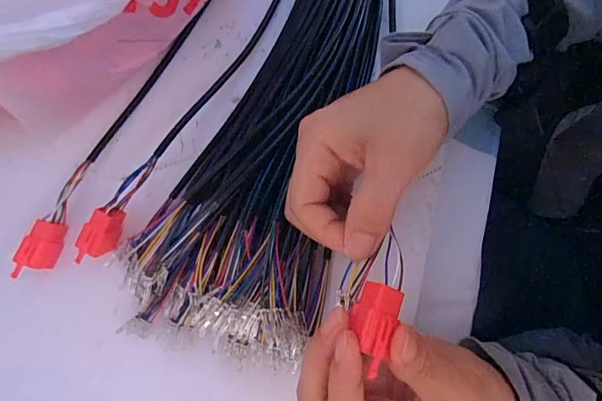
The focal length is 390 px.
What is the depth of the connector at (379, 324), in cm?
17.5
